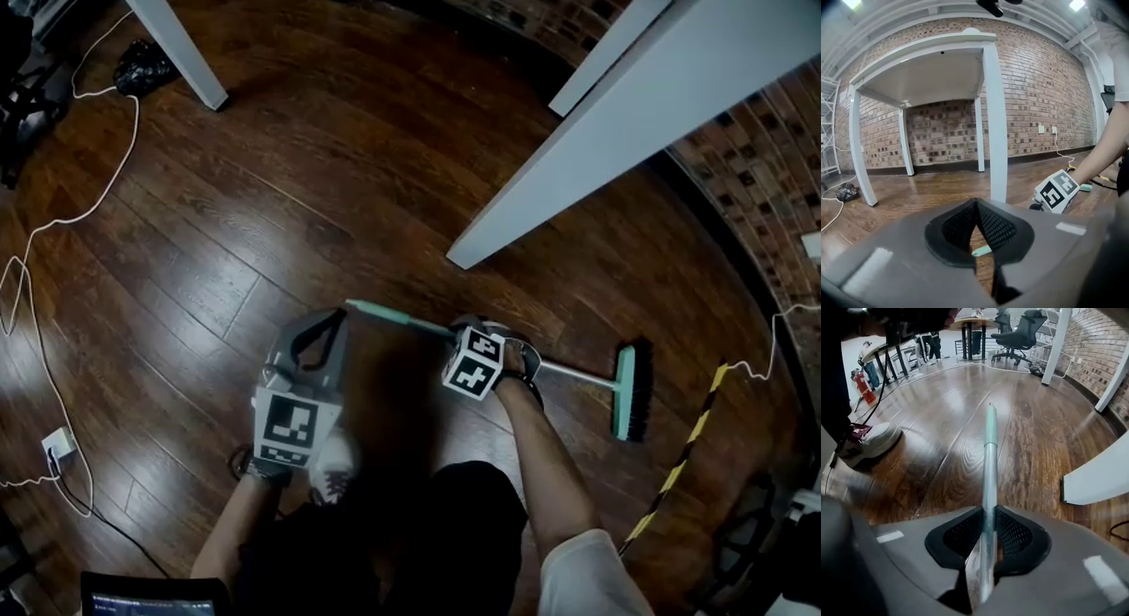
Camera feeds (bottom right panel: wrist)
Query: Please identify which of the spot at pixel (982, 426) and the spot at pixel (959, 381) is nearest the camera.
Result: The spot at pixel (982, 426).
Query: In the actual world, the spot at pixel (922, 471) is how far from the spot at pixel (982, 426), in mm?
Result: Roughly 165 millimeters.
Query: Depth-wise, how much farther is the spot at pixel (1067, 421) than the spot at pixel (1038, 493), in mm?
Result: Roughly 81 millimeters.
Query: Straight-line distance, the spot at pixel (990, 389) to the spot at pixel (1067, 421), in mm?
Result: Roughly 332 millimeters.
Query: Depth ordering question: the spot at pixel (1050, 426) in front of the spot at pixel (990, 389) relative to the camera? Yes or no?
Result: Yes.
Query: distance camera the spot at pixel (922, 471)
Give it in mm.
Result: Roughly 175 millimeters.
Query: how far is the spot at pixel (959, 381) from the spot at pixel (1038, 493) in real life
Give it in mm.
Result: Roughly 594 millimeters.
